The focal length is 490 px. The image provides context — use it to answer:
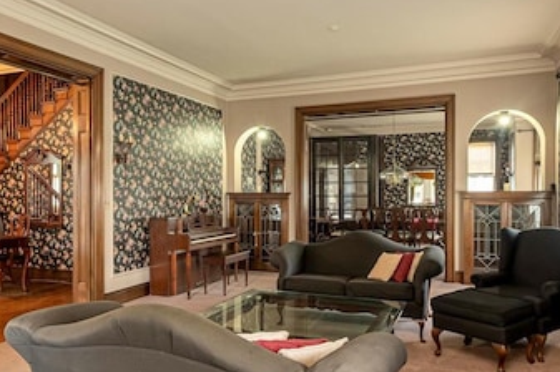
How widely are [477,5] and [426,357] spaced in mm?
3054

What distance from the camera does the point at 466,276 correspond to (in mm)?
6410

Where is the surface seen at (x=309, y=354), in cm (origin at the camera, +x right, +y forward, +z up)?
(10, 173, -59)

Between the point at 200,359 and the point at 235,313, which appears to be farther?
the point at 235,313

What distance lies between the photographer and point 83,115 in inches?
197

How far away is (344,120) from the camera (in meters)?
10.1

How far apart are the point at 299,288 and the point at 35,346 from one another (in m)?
2.96

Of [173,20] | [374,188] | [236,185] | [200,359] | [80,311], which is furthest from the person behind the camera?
[374,188]

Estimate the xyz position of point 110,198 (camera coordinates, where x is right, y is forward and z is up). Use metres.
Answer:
(-1.80, 5.12, -0.14)

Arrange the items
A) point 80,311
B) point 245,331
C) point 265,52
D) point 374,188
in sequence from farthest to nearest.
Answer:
point 374,188, point 265,52, point 245,331, point 80,311

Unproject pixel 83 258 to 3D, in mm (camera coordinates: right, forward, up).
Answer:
(-1992, 4864, -735)

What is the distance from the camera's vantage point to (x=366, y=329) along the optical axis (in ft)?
9.52

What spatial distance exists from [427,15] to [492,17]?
0.64m

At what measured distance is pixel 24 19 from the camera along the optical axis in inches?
163

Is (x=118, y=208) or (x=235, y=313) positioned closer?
(x=235, y=313)

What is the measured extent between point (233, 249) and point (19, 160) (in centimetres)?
323

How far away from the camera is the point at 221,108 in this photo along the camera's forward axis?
295 inches

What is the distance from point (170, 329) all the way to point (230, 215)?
6028 millimetres

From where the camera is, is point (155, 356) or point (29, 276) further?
point (29, 276)

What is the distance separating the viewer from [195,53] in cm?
580

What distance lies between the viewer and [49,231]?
256 inches

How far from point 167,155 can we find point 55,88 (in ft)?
6.36

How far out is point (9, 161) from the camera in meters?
6.72
